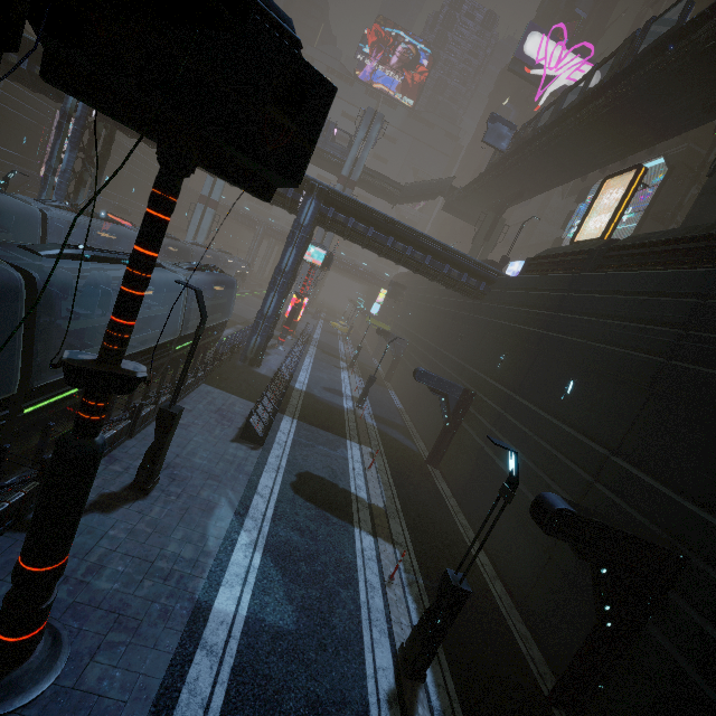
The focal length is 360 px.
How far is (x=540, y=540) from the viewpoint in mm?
12109

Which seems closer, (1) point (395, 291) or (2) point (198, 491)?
(2) point (198, 491)

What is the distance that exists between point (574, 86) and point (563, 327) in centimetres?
2210

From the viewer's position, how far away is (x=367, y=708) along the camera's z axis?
6.96 m

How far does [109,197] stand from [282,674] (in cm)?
5467

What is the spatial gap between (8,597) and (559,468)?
45.7 feet

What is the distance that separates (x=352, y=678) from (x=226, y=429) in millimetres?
9693

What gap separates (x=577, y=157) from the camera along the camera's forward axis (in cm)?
2697

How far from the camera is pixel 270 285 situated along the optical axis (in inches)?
885

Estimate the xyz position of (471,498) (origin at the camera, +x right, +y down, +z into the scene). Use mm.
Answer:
(5298, 6551, 16703)

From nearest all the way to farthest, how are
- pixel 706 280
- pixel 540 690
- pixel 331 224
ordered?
pixel 540 690 < pixel 706 280 < pixel 331 224

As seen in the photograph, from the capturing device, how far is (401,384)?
3469 centimetres

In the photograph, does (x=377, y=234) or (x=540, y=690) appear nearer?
(x=540, y=690)

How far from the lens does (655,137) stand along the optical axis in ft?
71.7

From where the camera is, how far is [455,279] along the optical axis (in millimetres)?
23344

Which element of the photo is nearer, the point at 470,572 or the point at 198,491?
the point at 198,491

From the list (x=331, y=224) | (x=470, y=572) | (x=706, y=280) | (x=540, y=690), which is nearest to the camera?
(x=540, y=690)

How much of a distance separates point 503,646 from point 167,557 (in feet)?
30.5

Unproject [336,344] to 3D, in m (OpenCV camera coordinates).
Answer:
(-2.89, -1.85, 47.47)

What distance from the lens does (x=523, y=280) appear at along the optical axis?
20.0 m

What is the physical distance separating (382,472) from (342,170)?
38050 millimetres

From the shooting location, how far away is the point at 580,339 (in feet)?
46.0

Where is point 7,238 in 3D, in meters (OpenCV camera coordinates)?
(-13.85, -4.70, 14.13)
